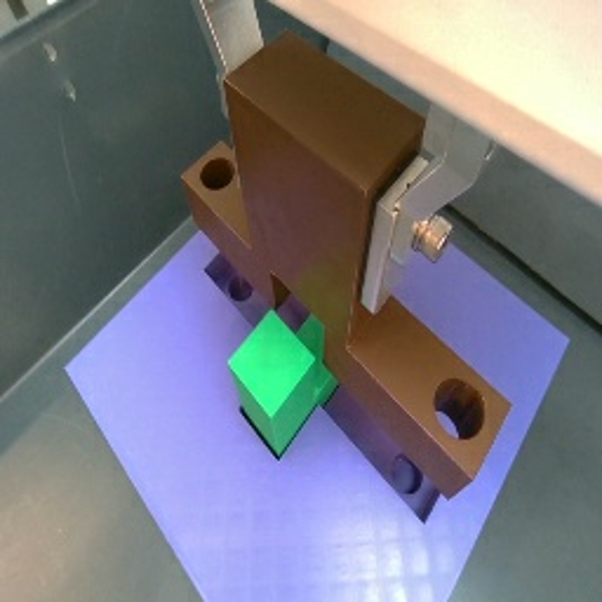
What's the z-distance of the spot at pixel (151,549) from the camera? (Unit: m) Format: JSON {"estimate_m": 0.238}
I want the one farther from the camera, the spot at pixel (600,266) or the spot at pixel (407,163). Format: JSON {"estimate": "spot at pixel (600,266)"}
Say which is more distant from the camera: the spot at pixel (556,52) or the spot at pixel (241,332). Format: JSON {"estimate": "spot at pixel (241,332)"}
i need the depth for the spot at pixel (144,297)
(Unit: m) Format: JSON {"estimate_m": 0.251}
Guess how far the spot at pixel (464,109) is from the lens. (Unit: m) Format: JSON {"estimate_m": 0.067}
how far apart the spot at pixel (241,332) and the spot at pixel (407,163)
(Unit: m) Format: JSON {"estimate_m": 0.153}
